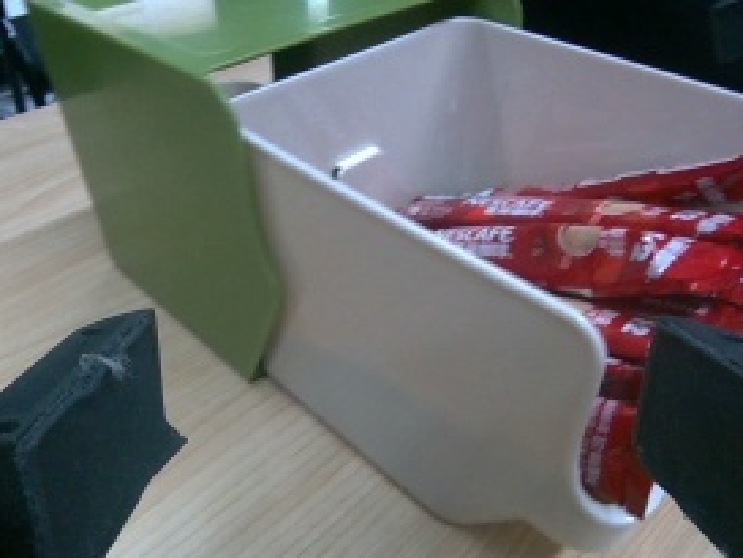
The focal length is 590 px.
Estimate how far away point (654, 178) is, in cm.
19.4
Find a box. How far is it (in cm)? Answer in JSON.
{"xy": [428, 352], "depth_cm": 15.7}
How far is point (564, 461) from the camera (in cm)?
14.0
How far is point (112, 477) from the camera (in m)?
0.080
